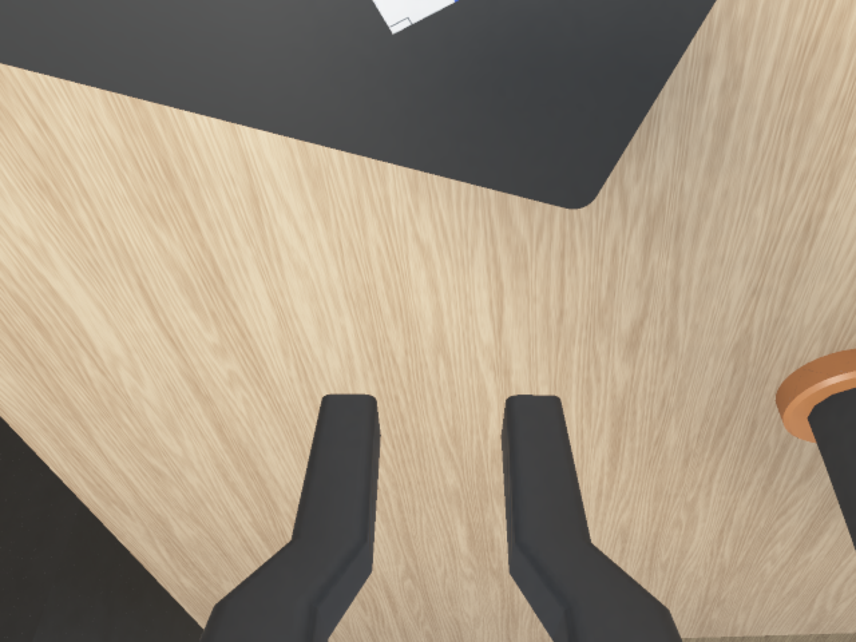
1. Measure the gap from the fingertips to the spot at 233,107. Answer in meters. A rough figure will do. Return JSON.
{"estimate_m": 0.29}
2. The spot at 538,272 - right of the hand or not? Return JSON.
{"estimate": true}
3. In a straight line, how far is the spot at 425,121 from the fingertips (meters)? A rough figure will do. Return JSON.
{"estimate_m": 0.27}
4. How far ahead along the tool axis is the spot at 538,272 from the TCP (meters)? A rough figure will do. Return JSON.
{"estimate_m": 0.24}
